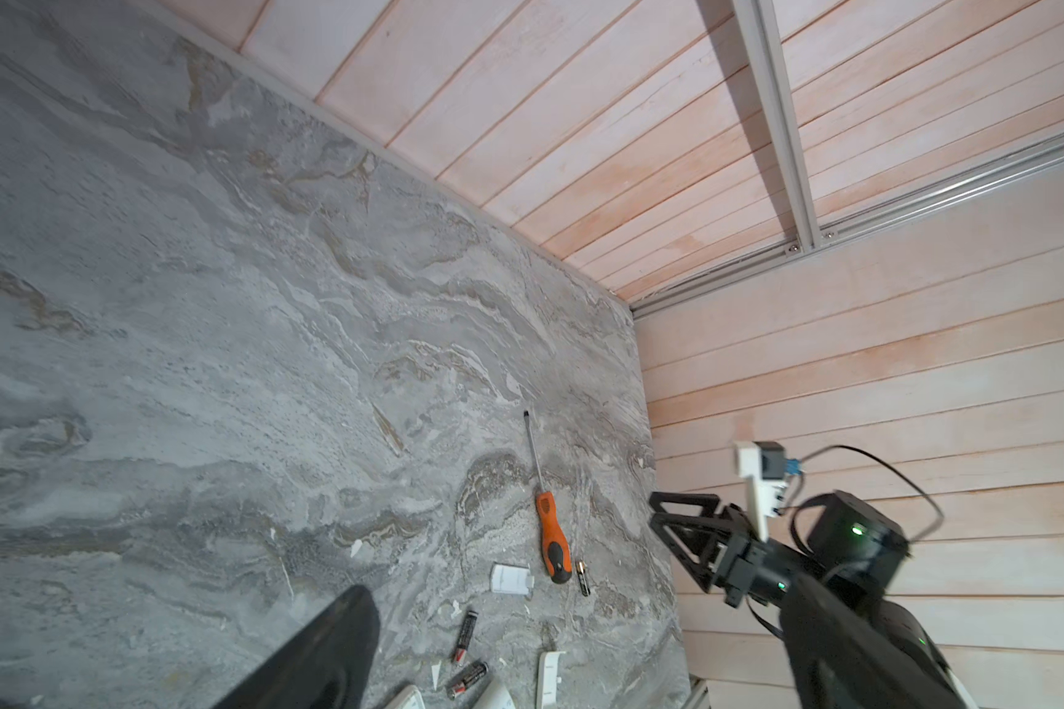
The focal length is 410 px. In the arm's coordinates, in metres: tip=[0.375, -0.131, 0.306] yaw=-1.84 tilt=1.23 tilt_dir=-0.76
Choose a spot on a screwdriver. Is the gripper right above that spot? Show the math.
Screwdriver: pixel (555, 548)
Going straight down, the gripper lands at: (178, 617)
Gap right in the picture ≈ 0.338 m
Gap up in the picture ≈ 0.069 m
Picture right, in the arm's axes = (cos(yaw), sin(yaw)) = (cos(-1.84), sin(-1.84)) = (-0.266, -0.964)
Picture up, in the arm's axes = (-sin(yaw), cos(yaw)) = (0.964, -0.266)
Move = gap right × picture right + gap up × picture up = 0.338 × (-0.266, -0.964) + 0.069 × (0.964, -0.266) = (-0.023, -0.344) m
New position = tip + move = (0.375, -0.131) + (-0.023, -0.344) = (0.352, -0.475) m
Length of the move = √((-0.023)² + (-0.344)²) = 0.345 m
Lined up (within 0.02 m)? 0.345 ≥ 0.02, so no
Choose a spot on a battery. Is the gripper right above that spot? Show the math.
Battery: pixel (477, 669)
Going straight down, the gripper lands at: (178, 617)
Gap right in the picture ≈ 0.241 m
Gap up in the picture ≈ -0.039 m
Picture right, in the arm's axes = (cos(yaw), sin(yaw)) = (cos(-1.84), sin(-1.84)) = (-0.266, -0.964)
Picture up, in the arm's axes = (-sin(yaw), cos(yaw)) = (0.964, -0.266)
Move = gap right × picture right + gap up × picture up = 0.241 × (-0.266, -0.964) + (-0.039) × (0.964, -0.266) = (-0.102, -0.222) m
New position = tip + move = (0.375, -0.131) + (-0.102, -0.222) = (0.273, -0.353) m
Length of the move = √((-0.102)² + (-0.222)²) = 0.244 m
Lined up (within 0.02 m)? 0.244 ≥ 0.02, so no
